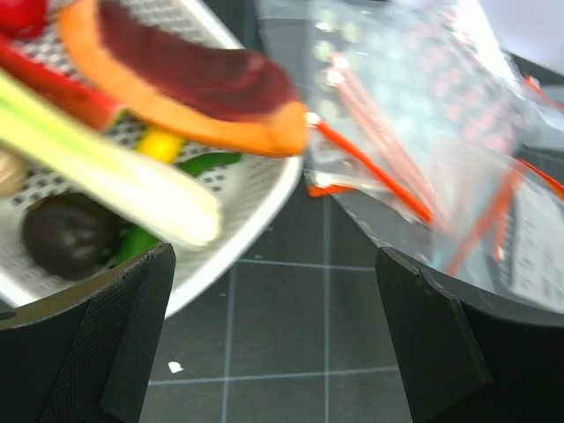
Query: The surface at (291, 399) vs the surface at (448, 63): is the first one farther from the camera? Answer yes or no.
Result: No.
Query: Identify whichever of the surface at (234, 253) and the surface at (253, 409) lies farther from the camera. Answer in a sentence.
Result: The surface at (253, 409) is farther.
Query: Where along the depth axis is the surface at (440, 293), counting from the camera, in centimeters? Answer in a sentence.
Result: It's roughly 9.2 cm from the lens.
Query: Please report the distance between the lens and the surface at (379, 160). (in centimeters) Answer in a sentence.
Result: I'd estimate 42.7 cm.
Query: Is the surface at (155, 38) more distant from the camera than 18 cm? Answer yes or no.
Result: Yes.
